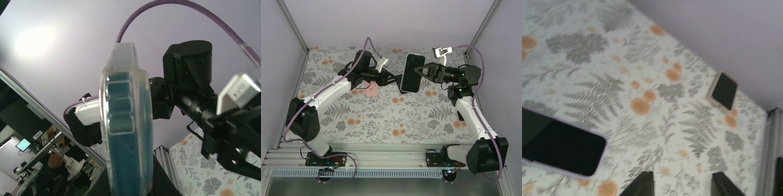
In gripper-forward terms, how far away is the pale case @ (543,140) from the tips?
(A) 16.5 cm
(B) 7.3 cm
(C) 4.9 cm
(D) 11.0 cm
A
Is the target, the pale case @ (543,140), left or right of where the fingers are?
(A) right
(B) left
B
